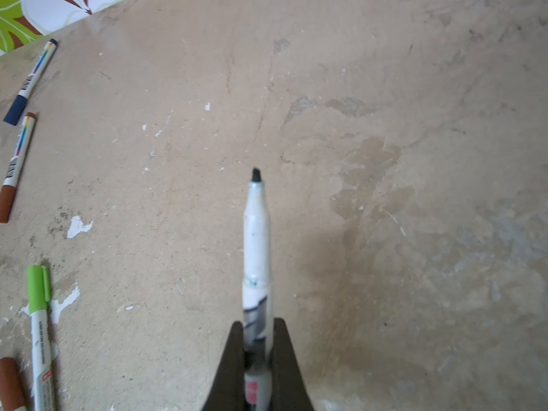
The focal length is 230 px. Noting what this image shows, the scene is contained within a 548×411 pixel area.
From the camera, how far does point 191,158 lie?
19.6cm

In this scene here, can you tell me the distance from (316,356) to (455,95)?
0.579ft

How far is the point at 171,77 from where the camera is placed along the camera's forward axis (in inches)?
9.30

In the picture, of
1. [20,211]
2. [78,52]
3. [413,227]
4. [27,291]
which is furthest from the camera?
[78,52]

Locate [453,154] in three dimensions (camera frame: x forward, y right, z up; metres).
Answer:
(0.152, 0.108, 0.029)

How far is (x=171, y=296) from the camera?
16.2 cm

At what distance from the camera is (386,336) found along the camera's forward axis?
129 mm

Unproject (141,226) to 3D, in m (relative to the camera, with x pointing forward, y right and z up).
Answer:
(0.187, -0.113, -0.017)

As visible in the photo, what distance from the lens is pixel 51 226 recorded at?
21.0 cm

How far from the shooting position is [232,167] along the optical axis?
0.605 feet

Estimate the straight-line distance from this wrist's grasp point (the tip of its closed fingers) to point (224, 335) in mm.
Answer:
63

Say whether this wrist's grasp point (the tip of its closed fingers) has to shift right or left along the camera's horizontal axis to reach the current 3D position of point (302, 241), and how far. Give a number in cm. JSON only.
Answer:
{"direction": "right", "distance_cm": 2.8}

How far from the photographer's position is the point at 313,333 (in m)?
0.136

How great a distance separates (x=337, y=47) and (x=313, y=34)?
1.11 inches

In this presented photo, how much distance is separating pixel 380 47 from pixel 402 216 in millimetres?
129

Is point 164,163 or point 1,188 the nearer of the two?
point 164,163

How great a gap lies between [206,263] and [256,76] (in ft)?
0.521

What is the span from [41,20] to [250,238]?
23.04 inches

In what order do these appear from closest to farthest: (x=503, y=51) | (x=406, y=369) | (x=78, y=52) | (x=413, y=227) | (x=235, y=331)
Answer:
(x=235, y=331)
(x=406, y=369)
(x=413, y=227)
(x=503, y=51)
(x=78, y=52)

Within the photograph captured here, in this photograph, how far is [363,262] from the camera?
14.3 centimetres

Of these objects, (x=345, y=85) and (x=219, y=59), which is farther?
(x=219, y=59)

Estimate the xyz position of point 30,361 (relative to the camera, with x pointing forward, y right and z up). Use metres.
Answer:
(0.171, -0.199, -0.120)

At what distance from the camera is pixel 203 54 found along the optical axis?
9.27 inches

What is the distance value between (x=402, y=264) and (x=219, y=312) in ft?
0.375

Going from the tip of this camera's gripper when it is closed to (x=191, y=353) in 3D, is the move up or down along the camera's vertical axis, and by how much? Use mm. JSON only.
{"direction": "down", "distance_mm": 41}

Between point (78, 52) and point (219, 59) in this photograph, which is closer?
point (219, 59)

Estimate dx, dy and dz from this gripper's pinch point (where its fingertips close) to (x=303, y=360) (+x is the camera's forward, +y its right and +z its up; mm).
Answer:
(39, 27, -32)
